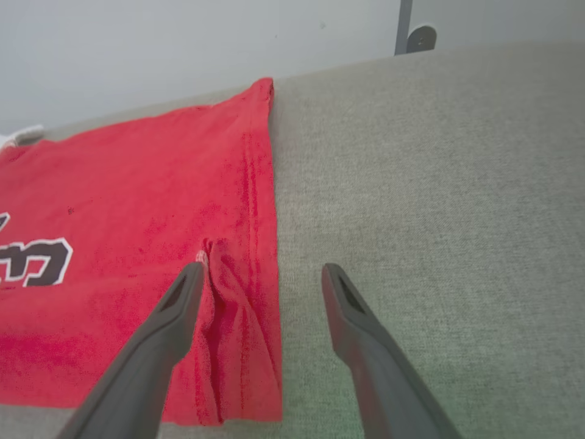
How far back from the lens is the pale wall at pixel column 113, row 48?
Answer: Close to 41.4 centimeters.
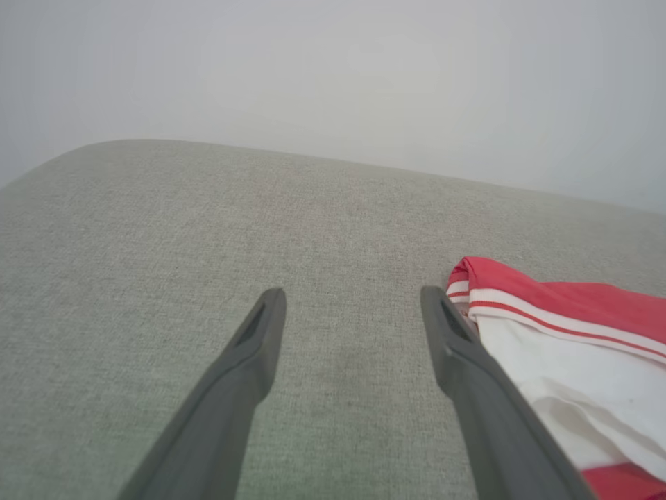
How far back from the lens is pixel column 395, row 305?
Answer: Close to 21.0 centimeters.
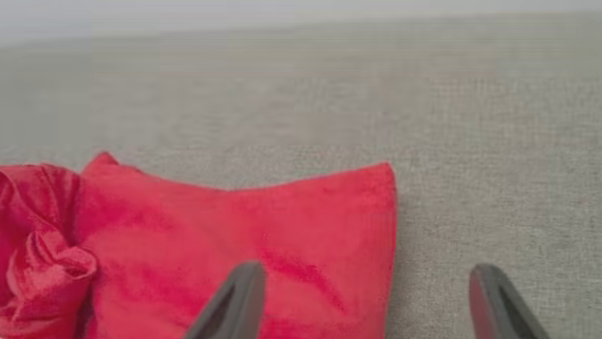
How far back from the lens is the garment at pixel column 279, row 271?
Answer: Close to 21.3 centimeters.
